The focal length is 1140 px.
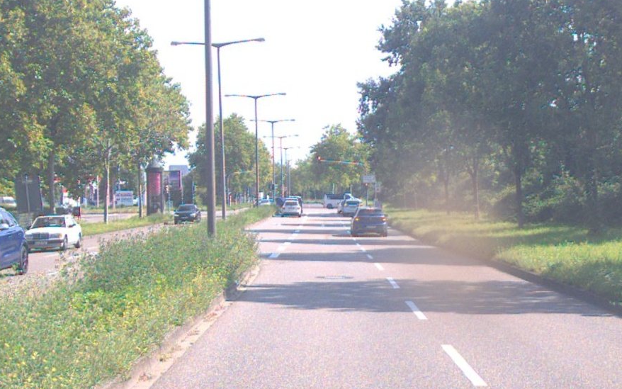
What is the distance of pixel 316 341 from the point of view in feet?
42.2

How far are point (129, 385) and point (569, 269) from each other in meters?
13.8

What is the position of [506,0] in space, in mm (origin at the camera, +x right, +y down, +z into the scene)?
(6258, -5935, 36662)

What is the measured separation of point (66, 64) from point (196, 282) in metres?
32.8

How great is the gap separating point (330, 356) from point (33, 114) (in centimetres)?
4413

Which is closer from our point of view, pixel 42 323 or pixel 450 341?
pixel 42 323

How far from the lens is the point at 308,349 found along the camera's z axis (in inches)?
474

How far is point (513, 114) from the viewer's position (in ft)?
116

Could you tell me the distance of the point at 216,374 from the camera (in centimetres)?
1042

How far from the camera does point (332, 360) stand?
37.0 ft

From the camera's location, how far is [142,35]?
62.1 m

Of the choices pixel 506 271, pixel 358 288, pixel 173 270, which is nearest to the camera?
pixel 173 270

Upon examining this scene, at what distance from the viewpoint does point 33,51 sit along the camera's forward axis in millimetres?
47663

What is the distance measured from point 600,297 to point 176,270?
706cm

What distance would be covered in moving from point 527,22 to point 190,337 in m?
26.5

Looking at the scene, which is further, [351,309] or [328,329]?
[351,309]

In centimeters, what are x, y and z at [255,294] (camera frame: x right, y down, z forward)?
(-95, 162, 1943)

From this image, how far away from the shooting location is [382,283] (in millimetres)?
22618

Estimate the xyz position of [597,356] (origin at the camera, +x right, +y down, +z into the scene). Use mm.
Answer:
(2946, 1587, 11721)

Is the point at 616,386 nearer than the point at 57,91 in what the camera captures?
Yes

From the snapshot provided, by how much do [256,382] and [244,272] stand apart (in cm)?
1229

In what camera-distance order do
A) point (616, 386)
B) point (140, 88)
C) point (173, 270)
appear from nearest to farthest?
point (616, 386) < point (173, 270) < point (140, 88)

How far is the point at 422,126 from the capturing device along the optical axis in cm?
6456
